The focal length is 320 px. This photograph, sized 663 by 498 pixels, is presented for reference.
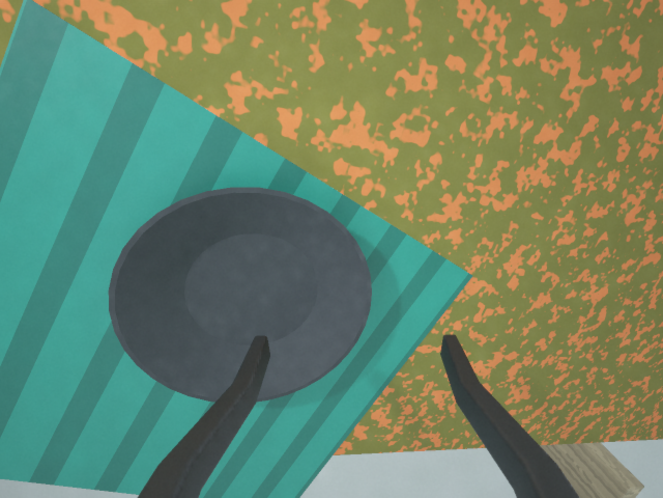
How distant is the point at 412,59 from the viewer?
18.5cm

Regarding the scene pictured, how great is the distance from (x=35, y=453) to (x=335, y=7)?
354mm

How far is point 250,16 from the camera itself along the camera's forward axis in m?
0.164

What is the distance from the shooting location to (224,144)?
184 mm

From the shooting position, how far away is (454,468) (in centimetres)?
192.1

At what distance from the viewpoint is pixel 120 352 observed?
0.222m

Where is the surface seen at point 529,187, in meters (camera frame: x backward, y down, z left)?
(-0.234, -0.047, -0.152)

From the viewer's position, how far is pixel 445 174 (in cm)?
21.7

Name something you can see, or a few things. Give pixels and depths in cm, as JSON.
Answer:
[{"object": "plate", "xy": [239, 292], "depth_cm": 21.7}]

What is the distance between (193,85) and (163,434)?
25.2cm

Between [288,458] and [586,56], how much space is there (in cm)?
39.5

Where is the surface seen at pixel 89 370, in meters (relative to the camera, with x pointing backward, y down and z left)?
(-0.223, 0.081, 0.161)

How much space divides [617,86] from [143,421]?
42.6 cm

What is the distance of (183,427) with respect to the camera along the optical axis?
258mm

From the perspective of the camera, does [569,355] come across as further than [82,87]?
Yes

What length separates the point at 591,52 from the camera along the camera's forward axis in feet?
0.665

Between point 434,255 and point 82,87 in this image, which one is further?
point 434,255

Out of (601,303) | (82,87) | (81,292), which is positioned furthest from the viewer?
(601,303)
